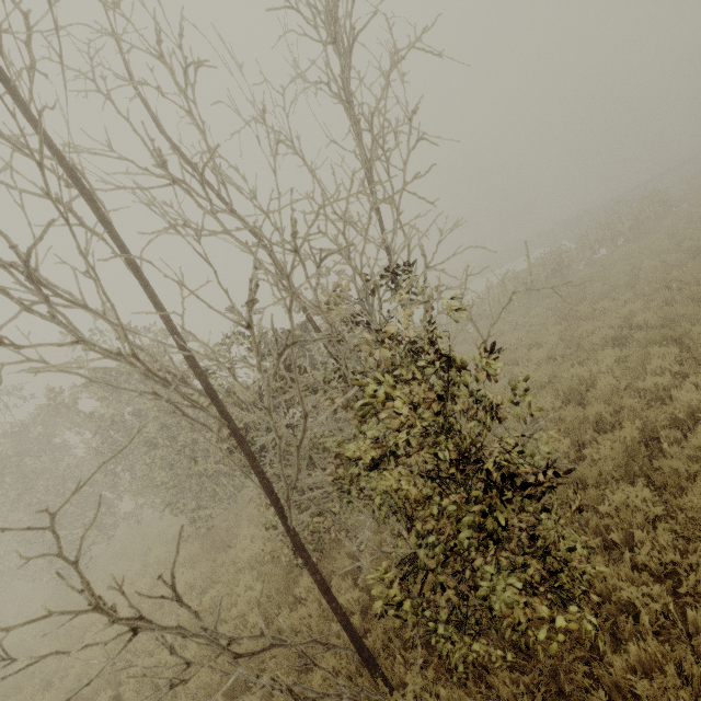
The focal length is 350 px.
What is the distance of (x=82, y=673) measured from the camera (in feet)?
22.5

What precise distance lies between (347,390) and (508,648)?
10.2 ft

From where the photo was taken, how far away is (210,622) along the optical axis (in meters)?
6.57

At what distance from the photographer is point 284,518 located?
11.9 ft

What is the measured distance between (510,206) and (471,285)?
31739mm

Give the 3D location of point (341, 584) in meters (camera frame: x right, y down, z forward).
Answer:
(-0.15, 3.86, 5.78)

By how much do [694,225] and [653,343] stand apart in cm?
1158

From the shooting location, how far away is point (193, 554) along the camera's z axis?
929 cm

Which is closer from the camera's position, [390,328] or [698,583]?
[390,328]

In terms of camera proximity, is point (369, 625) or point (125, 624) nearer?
point (125, 624)

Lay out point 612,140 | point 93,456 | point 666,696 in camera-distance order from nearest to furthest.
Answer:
1. point 666,696
2. point 93,456
3. point 612,140

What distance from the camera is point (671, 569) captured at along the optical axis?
3.94 m

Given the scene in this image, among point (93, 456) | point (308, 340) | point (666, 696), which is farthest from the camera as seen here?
point (93, 456)

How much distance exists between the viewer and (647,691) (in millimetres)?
2947

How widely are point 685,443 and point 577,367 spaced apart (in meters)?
3.29

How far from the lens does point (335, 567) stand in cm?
629

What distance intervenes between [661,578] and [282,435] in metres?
4.51

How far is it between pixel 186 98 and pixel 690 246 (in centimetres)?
1560

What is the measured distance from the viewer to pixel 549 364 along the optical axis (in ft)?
33.0

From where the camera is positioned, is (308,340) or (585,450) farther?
(585,450)

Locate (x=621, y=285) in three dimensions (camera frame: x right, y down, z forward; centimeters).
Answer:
(952, -229, 1231)

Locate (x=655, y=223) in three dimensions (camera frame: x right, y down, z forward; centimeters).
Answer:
(1599, -663, 1838)

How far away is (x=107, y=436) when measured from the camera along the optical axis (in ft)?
34.1
